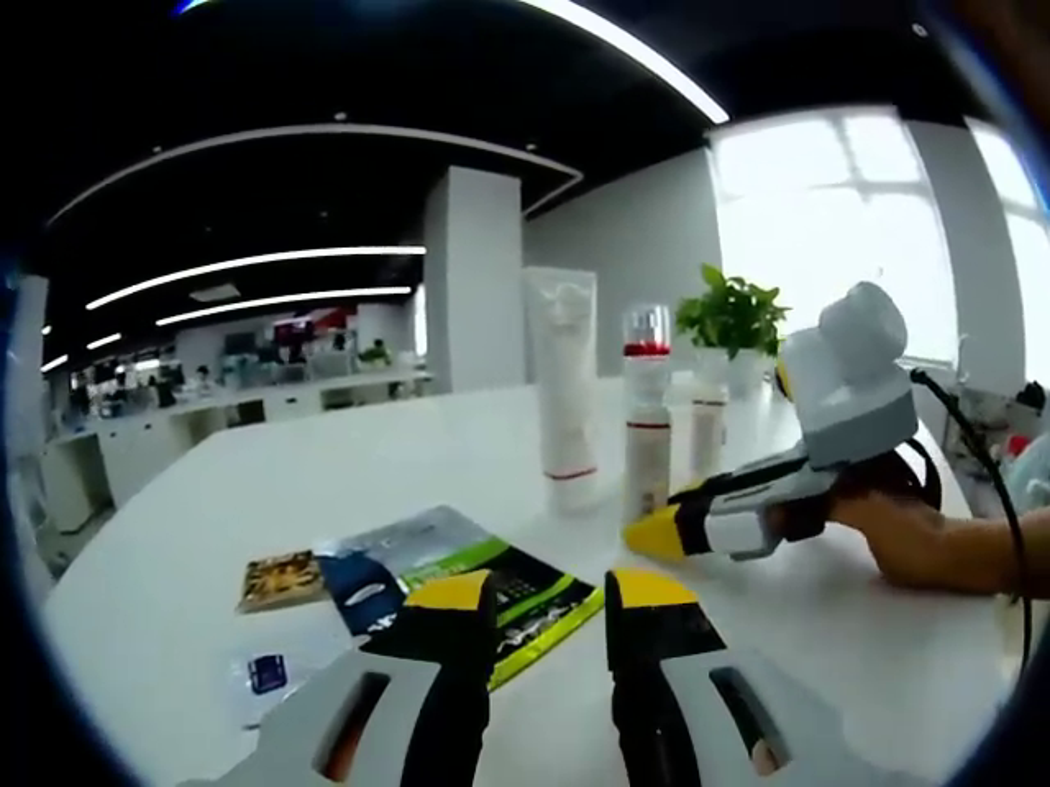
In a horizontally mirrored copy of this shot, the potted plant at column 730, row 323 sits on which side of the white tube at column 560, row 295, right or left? Left.
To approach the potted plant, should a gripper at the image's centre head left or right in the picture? Right.
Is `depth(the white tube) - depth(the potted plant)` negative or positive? Negative.
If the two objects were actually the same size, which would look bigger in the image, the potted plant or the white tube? The white tube.
